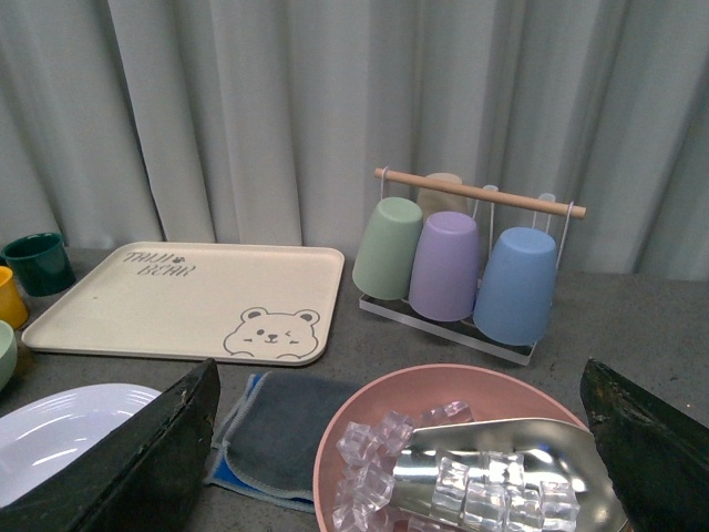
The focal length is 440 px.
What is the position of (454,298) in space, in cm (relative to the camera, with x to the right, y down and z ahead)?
(10.8, 2.9, 47.8)

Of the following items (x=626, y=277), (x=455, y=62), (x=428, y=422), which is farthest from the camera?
(x=626, y=277)

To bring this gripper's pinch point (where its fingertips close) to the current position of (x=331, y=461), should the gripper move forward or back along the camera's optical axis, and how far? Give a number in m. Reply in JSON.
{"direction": "forward", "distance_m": 0.211}

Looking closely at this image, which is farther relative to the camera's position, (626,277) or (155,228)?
(155,228)

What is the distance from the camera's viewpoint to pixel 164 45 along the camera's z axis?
22.26 inches

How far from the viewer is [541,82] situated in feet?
1.929

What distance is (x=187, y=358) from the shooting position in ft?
1.693

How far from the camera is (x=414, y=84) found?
1.986 feet

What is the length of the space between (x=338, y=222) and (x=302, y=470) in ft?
1.340

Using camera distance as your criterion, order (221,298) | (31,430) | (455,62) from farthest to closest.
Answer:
(221,298) → (455,62) → (31,430)

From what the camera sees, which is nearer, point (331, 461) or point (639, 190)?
point (331, 461)

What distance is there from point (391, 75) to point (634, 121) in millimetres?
337

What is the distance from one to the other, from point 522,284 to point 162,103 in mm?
517

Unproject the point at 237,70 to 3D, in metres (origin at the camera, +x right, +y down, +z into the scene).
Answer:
(-0.152, -0.260, 0.566)

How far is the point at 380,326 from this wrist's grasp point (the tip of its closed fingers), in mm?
477

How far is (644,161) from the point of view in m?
0.611

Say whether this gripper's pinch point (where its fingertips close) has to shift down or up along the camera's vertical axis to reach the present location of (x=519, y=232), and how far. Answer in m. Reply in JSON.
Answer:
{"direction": "up", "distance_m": 0.062}

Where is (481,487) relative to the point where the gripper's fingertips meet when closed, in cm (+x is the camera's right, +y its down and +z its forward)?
(7.3, 11.6, 18.1)

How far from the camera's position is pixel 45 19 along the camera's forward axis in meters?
0.558

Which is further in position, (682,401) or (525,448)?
(682,401)

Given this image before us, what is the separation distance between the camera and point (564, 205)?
18.04 inches

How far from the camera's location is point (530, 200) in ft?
1.602

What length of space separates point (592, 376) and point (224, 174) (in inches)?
26.12

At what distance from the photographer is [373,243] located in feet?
1.672

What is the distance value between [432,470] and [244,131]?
50.1 cm

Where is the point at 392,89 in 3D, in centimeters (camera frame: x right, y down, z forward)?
(5.0, -24.2, 58.4)

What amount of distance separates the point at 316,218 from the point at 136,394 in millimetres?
379
